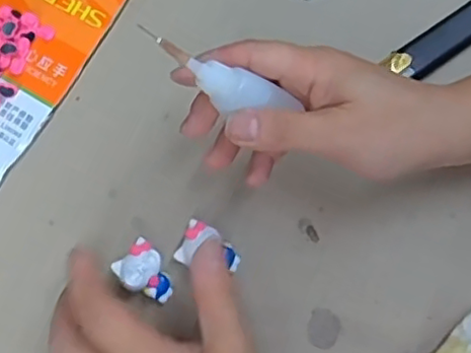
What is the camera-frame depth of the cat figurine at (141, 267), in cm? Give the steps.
Edges: (125, 254), (169, 299)
True span parallel to the image plane ≈ 3.6 cm
Span in the image = sqrt((169 - 125)^2 + (299 - 254)^2) = 63 px
Focal length ≈ 650 px
Distance = focal length * true span / span in the image = 650 * 3.6 / 63 = 37.1 cm
